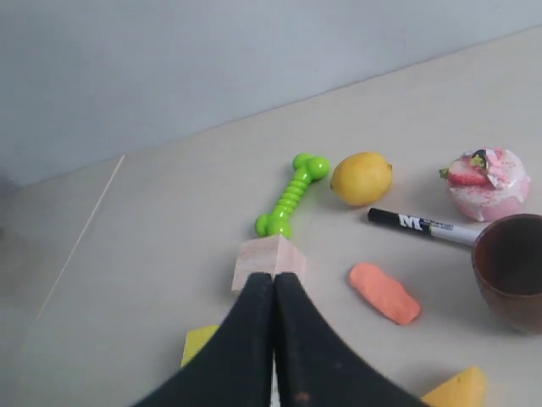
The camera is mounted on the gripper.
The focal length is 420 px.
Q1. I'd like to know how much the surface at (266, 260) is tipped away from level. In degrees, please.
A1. around 1°

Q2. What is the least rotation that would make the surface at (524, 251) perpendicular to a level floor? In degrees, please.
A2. around 24°

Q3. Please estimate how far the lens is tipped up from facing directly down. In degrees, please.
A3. around 50°

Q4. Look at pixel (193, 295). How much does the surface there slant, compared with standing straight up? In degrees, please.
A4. around 90°

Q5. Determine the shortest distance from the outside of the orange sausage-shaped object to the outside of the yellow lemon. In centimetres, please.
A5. around 6.7 centimetres

